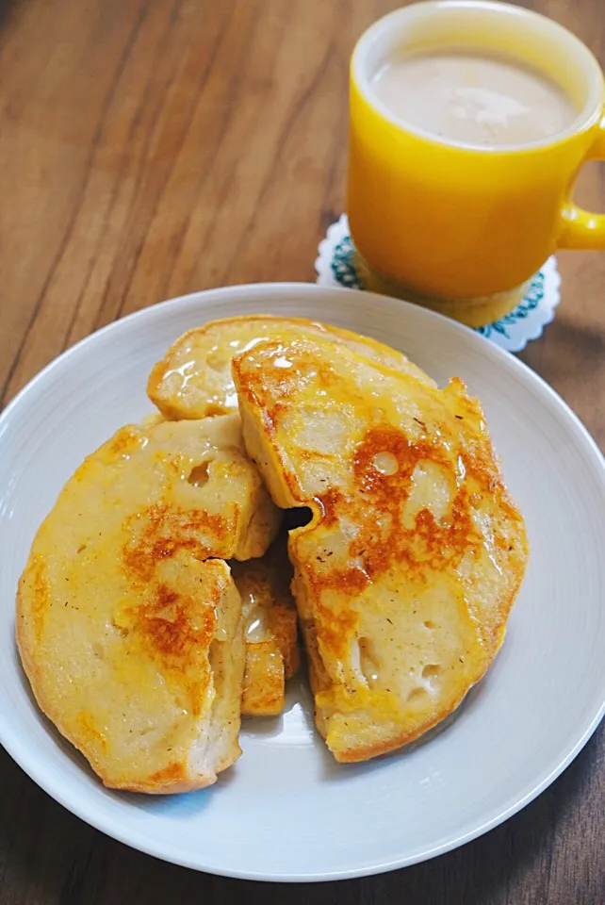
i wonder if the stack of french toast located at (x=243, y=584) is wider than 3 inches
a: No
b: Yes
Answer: b: Yes
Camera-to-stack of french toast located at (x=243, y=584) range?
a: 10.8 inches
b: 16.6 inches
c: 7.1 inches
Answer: b: 16.6 inches
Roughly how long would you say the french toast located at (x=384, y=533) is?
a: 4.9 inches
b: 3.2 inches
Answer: a: 4.9 inches
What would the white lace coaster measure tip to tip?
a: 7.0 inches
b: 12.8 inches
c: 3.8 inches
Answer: c: 3.8 inches
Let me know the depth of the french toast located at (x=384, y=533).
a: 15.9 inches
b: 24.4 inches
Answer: a: 15.9 inches
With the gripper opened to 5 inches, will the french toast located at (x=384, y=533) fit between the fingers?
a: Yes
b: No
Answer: a: Yes
